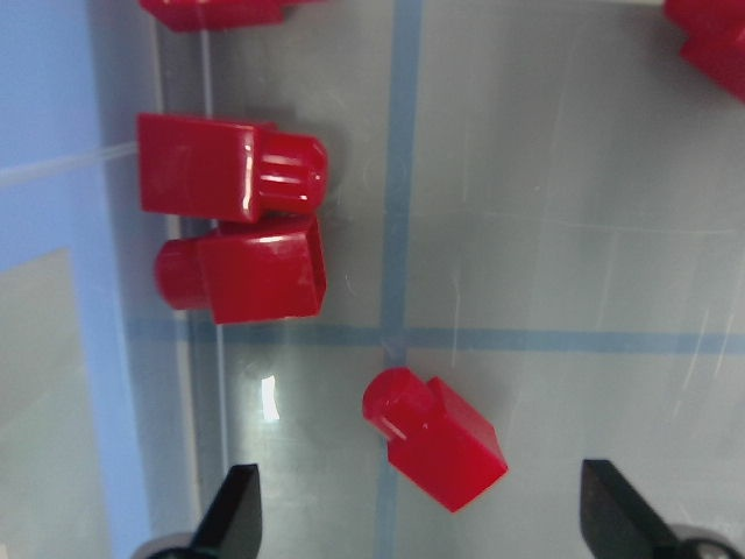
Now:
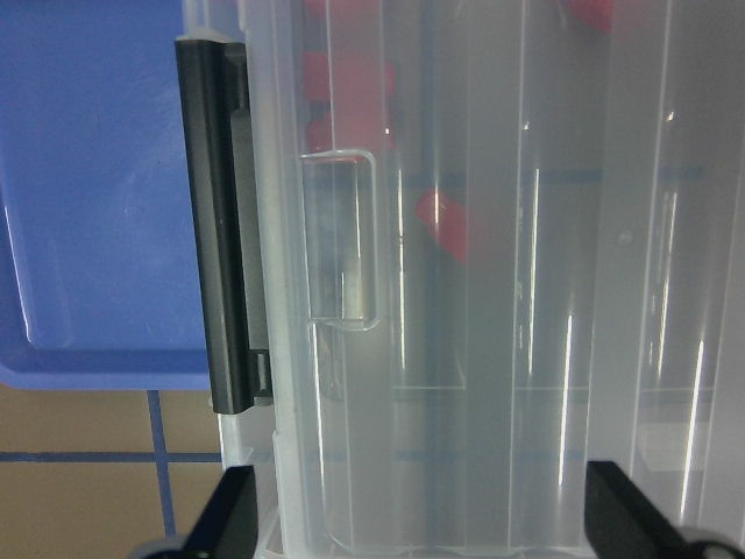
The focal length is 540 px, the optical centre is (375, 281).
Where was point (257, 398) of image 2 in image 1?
out of view
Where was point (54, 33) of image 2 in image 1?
out of view
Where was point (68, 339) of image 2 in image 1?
out of view
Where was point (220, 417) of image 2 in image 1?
out of view
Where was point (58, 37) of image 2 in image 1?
out of view
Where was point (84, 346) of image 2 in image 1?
out of view
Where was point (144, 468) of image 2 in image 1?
out of view
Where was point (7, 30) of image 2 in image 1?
out of view
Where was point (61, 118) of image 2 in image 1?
out of view
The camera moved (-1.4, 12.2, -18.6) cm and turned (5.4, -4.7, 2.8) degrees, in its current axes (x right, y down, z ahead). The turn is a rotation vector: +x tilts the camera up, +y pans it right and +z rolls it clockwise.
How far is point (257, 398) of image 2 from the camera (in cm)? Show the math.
Match in image 1: out of view, so can't triangulate
Estimated depth ≈ 27.4 cm
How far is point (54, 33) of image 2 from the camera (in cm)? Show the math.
Match in image 1: out of view, so can't triangulate
Estimated depth ≈ 39.7 cm
